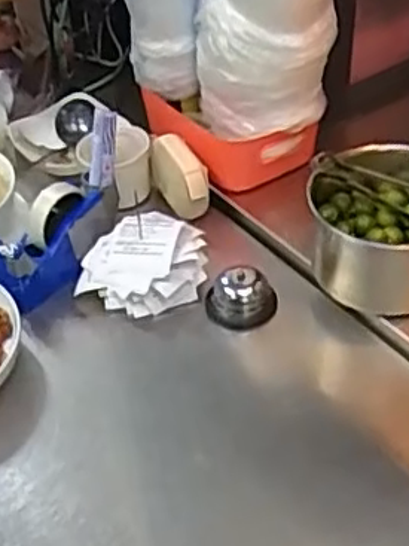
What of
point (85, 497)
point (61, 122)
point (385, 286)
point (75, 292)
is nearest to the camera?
point (85, 497)

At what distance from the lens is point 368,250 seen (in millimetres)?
865

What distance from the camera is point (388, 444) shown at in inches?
34.18

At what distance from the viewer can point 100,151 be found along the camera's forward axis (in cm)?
102.4

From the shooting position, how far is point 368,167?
3.135 ft

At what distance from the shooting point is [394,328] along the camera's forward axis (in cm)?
90.7

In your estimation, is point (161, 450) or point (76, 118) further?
point (76, 118)

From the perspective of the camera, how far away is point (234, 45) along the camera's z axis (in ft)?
3.26

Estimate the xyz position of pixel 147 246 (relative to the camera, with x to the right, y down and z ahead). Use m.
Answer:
(-0.066, -0.031, 0.972)

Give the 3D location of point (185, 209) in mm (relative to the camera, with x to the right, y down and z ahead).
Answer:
(-25, -83, 1081)

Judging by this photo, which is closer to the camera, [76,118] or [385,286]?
[385,286]

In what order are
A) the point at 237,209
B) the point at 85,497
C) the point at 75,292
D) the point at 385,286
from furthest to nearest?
the point at 237,209 > the point at 75,292 > the point at 385,286 > the point at 85,497

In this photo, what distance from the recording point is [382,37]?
4.018ft

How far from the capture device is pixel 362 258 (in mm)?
870

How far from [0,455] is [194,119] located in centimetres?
53.2

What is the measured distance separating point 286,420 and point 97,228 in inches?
13.07

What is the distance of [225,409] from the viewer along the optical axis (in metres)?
0.88

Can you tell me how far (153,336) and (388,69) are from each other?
60.8cm

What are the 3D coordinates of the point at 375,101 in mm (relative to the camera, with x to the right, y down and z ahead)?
(251, -252, 1250)

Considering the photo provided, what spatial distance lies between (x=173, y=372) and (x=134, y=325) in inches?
4.05

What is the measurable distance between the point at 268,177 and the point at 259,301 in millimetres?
221

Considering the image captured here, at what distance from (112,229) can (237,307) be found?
0.19 meters
